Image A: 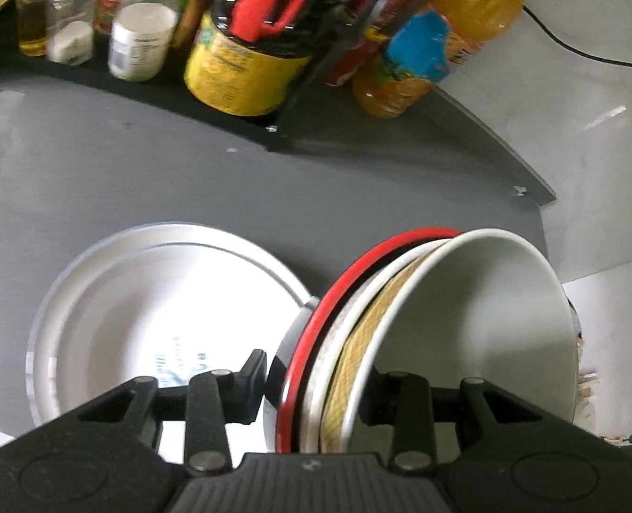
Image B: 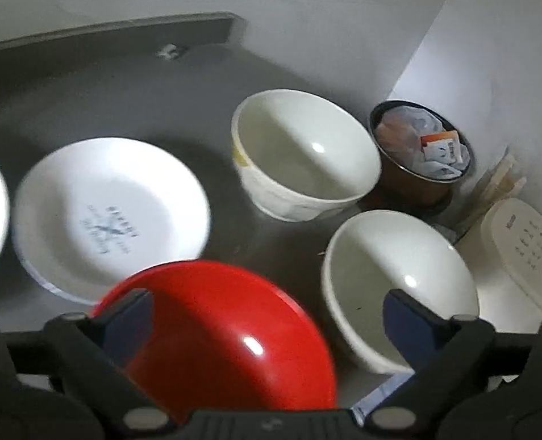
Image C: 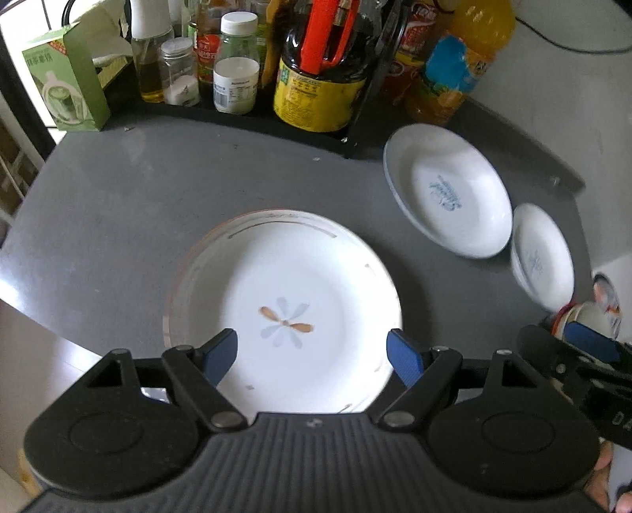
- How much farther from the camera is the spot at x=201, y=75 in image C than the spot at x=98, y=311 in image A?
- 4 inches.
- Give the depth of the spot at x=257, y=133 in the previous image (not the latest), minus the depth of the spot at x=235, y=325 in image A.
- 7 inches.
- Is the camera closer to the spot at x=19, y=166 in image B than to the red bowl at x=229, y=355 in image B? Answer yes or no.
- No.
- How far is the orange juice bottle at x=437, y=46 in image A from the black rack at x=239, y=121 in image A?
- 9 inches.
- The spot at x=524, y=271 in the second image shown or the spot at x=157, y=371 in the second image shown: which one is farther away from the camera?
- The spot at x=524, y=271 in the second image shown.
